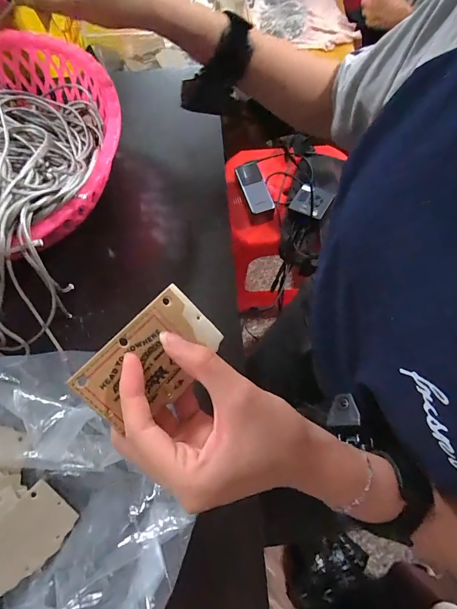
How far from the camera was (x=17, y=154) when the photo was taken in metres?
0.34

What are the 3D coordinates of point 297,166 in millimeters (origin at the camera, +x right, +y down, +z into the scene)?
(163, -328, 752)

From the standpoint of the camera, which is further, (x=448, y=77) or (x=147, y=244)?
(x=147, y=244)

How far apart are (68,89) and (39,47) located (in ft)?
0.16

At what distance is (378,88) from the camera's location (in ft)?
0.96

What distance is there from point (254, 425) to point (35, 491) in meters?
0.26

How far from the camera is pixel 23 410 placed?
27.8cm

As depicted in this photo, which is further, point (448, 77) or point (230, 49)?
point (230, 49)

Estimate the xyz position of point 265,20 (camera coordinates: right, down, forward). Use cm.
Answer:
(9.6, -73.0, 79.6)

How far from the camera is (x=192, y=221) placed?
1.385ft

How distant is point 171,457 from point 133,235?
0.994 ft

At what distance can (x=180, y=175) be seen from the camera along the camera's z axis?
0.45 m

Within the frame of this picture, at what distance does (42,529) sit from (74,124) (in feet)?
1.42

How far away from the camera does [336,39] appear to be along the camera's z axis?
31.50 inches

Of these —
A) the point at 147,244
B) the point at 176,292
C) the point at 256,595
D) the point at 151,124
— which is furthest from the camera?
the point at 151,124

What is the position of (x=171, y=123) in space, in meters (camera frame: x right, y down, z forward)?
(-0.090, -0.286, 0.500)

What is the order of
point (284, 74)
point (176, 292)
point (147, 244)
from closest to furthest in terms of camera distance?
1. point (176, 292)
2. point (147, 244)
3. point (284, 74)

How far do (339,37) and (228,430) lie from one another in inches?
40.32

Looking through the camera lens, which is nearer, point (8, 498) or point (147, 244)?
point (8, 498)

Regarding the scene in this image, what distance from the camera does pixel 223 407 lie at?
0.18m

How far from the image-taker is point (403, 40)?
0.859ft

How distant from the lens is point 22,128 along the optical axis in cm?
34.7

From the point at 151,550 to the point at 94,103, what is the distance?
1.528ft
